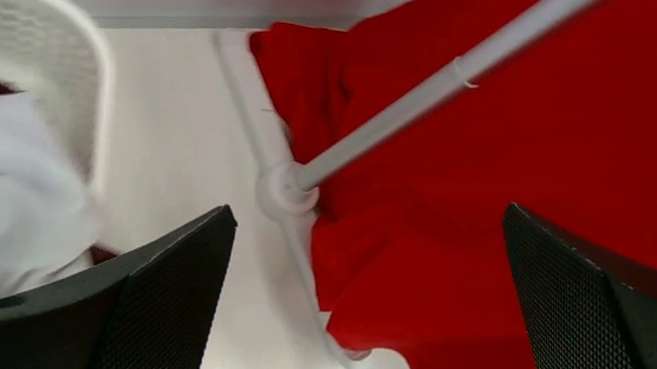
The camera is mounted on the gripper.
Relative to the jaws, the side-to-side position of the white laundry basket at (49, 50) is 26 centimeters left.
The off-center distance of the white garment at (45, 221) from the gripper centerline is 17 centimeters left.
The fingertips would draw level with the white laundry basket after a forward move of 22 centimeters.
